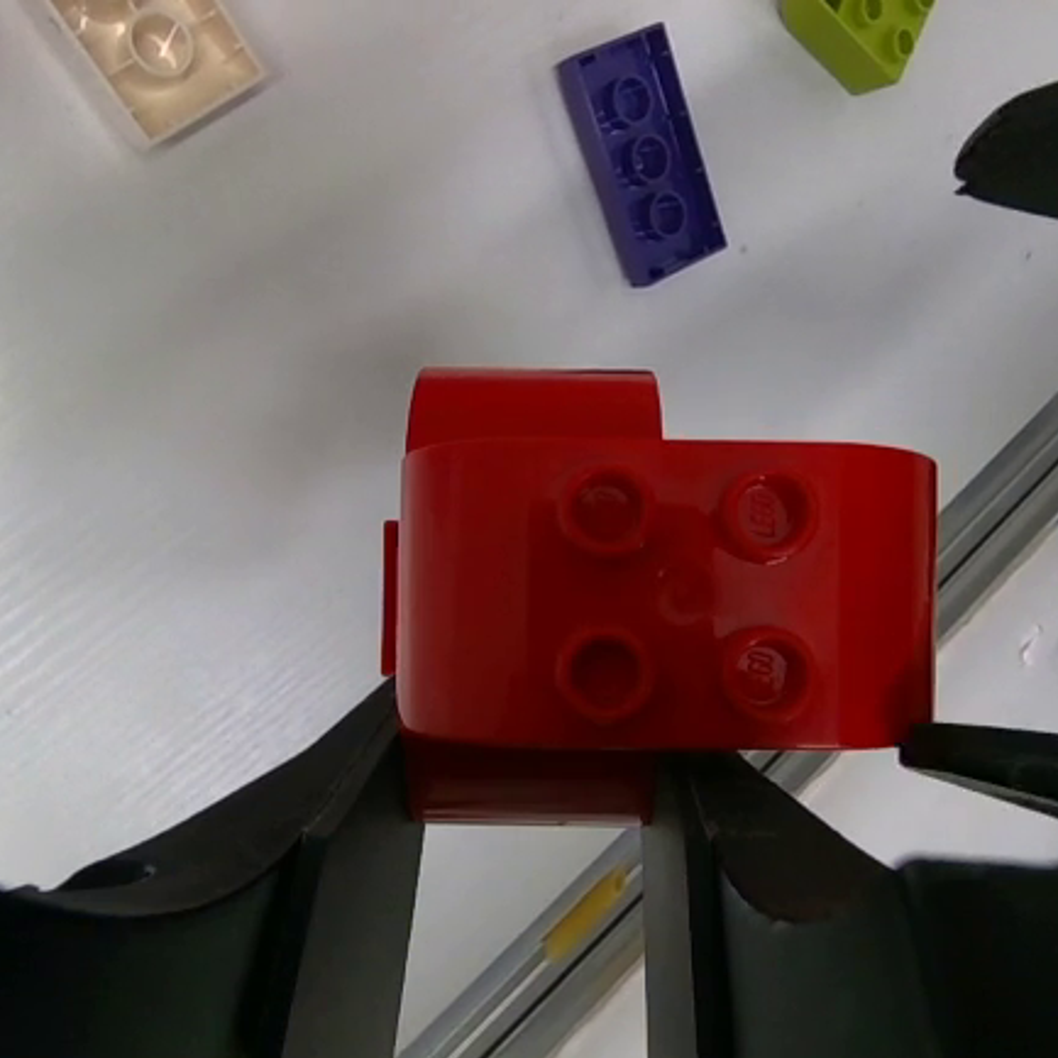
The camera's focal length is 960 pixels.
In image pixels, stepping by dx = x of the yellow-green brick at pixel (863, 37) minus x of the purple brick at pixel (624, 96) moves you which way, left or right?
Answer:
right
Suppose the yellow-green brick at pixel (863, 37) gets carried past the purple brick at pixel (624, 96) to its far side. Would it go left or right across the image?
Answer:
left
